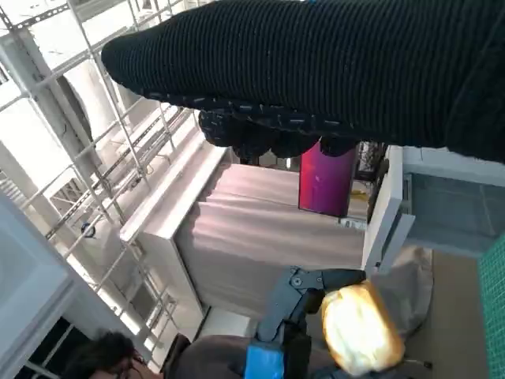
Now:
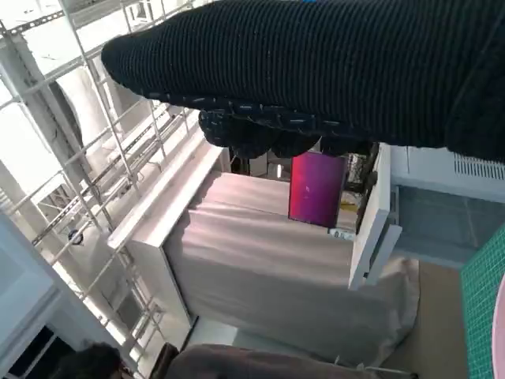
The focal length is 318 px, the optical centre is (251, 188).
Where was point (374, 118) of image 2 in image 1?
on the gripper
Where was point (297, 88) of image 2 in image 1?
on the gripper
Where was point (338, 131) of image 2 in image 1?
on the gripper
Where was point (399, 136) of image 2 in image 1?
on the gripper
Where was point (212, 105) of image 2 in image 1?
on the gripper
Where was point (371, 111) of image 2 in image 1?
on the gripper
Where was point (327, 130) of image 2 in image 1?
on the gripper
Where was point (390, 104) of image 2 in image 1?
on the gripper
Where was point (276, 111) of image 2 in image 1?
on the gripper
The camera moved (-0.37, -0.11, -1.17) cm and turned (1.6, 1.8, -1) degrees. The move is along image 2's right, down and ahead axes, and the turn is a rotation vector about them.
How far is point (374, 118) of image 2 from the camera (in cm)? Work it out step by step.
In image 1: it moves with the camera, so can't triangulate
Depth by eye ≈ 6.5 cm
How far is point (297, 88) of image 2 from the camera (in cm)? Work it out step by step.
In image 1: it moves with the camera, so can't triangulate
Depth by eye ≈ 6.8 cm
